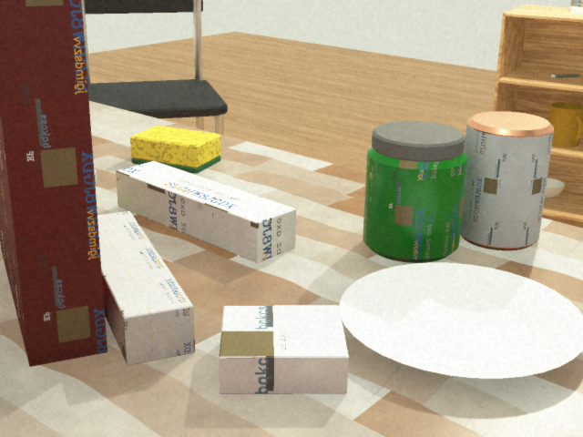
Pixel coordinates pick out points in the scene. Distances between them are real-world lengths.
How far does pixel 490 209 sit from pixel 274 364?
29.7cm

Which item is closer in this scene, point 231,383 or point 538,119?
point 231,383

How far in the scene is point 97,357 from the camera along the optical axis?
553mm

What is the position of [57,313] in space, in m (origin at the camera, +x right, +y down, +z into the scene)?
(-0.151, 0.062, 0.535)

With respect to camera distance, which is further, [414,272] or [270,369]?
[414,272]

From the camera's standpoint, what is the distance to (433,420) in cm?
49.2

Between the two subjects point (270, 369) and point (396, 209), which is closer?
point (270, 369)

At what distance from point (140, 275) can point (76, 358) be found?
0.074 meters

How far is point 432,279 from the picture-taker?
2.129 ft

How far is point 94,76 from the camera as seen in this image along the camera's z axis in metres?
5.150

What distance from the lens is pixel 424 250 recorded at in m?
0.694

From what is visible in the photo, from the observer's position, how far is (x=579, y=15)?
194.8 cm

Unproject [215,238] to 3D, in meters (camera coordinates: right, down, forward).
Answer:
(-0.067, 0.017, 0.728)

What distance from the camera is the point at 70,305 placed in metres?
0.536

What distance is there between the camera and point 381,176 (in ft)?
2.252

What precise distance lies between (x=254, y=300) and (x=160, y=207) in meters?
0.183

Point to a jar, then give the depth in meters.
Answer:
(414, 191), 0.676 meters

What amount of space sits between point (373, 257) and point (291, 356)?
0.744ft
